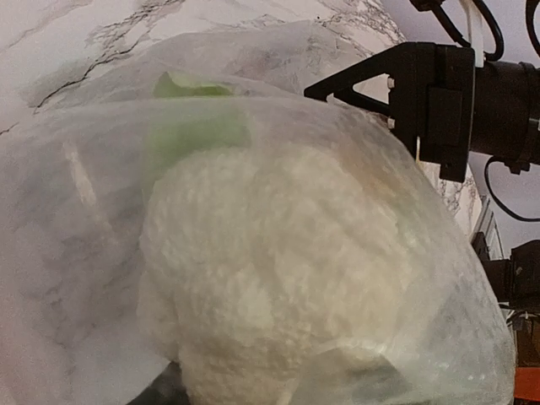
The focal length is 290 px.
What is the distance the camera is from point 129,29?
0.164 metres

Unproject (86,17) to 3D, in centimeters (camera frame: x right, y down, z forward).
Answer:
(-14.0, -14.2, 14.6)

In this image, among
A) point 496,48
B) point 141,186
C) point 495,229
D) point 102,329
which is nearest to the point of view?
point 496,48

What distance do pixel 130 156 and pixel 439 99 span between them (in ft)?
0.547

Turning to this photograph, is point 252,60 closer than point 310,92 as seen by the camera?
No

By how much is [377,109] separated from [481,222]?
0.390 m

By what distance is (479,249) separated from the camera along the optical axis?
0.379 m

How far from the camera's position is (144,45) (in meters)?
0.169

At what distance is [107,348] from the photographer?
12.7 cm

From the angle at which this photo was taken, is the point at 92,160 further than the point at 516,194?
No

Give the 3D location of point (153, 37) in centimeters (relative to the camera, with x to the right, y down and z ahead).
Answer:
(-9.0, -12.7, 17.3)

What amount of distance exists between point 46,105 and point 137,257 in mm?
112

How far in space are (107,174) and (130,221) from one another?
0.031 m

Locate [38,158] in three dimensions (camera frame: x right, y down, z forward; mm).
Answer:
(-137, -29, 124)

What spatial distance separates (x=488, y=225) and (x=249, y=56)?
1.685 ft

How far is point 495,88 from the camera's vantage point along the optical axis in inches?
4.14

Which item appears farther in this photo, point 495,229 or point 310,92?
point 495,229

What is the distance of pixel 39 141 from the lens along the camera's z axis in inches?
4.91

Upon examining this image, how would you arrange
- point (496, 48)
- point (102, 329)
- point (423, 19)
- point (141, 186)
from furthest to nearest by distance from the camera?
point (423, 19) > point (141, 186) > point (102, 329) > point (496, 48)

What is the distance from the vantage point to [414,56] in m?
0.106

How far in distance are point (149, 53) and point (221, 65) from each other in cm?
5.6

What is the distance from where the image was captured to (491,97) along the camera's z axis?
107mm

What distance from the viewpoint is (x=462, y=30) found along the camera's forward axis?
0.349 meters
